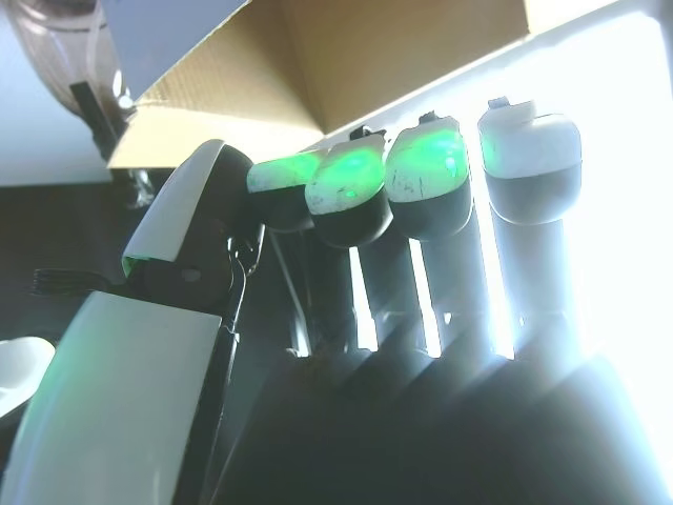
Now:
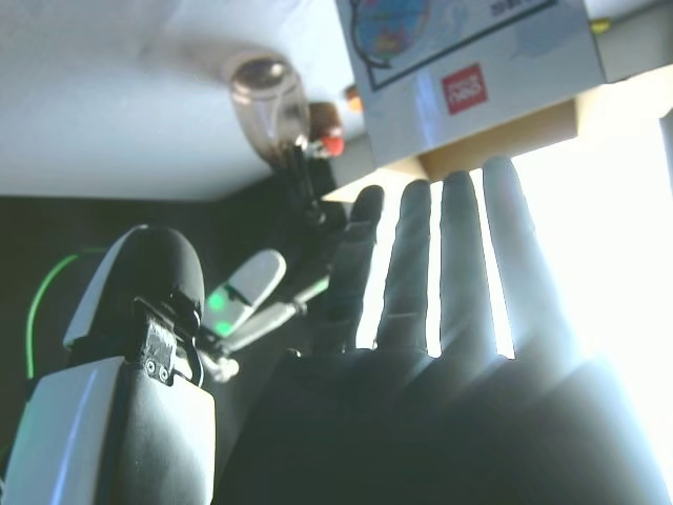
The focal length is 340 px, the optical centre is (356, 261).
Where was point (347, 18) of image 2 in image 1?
out of view
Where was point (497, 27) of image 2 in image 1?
out of view
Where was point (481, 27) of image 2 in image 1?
out of view
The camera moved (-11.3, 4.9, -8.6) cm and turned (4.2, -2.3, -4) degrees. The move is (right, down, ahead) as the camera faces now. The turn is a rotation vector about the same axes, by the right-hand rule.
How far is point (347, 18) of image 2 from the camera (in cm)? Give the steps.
Match in image 1: out of view, so can't triangulate
Depth ≈ 25.8 cm
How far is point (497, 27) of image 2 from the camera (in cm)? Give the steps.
Match in image 1: out of view, so can't triangulate
Depth ≈ 20.8 cm
